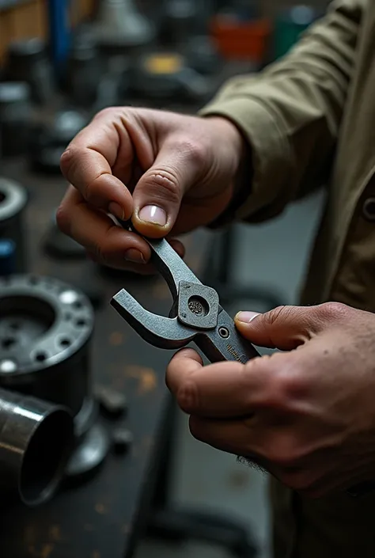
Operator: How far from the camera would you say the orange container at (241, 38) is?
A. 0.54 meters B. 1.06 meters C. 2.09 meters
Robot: C
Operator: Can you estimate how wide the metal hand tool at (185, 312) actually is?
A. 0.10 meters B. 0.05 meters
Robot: B
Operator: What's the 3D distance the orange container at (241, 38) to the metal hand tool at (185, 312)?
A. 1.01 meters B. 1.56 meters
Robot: B
